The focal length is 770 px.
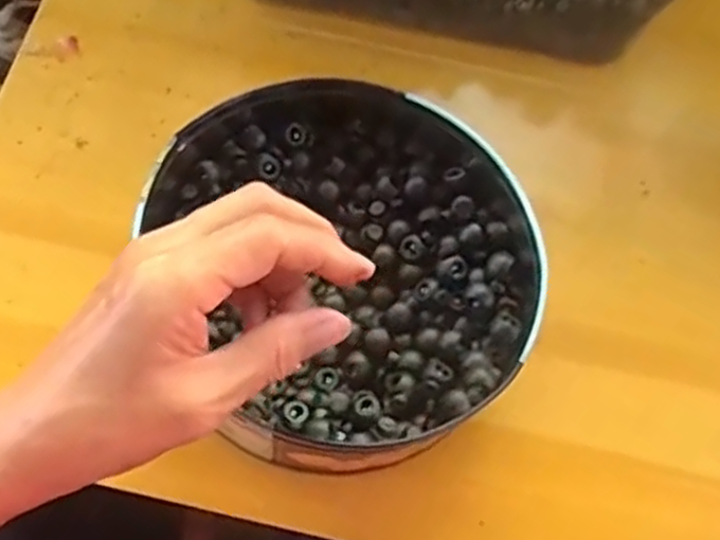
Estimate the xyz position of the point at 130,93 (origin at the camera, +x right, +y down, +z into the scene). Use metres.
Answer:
(-0.141, -0.108, 0.465)

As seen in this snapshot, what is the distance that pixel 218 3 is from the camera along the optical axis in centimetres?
49.6

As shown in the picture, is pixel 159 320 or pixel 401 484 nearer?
pixel 159 320

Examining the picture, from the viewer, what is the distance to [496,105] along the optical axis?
485mm

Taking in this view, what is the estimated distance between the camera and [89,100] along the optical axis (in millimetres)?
458

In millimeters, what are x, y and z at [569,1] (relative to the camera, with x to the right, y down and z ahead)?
(122, -156, 451)

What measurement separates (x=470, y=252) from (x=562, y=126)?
13.3cm

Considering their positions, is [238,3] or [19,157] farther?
[238,3]

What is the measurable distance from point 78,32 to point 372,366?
0.279 m

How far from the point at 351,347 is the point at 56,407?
17.3 cm

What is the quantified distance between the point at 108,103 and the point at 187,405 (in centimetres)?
26.6

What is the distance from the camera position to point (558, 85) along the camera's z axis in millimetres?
493

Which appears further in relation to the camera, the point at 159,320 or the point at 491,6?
the point at 491,6

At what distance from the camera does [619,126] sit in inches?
19.24

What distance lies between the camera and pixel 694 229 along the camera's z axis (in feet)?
1.513

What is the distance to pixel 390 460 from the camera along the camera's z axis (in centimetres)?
38.6

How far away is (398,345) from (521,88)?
197 mm

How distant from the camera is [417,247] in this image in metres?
0.406

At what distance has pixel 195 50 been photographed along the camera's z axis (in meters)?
0.483

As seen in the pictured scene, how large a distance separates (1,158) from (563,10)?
0.342 meters

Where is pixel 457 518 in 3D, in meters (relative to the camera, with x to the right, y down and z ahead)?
(0.050, 0.127, 0.394)

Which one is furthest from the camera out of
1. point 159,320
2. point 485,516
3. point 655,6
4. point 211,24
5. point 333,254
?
point 211,24

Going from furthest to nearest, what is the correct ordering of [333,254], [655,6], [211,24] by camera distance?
1. [211,24]
2. [655,6]
3. [333,254]
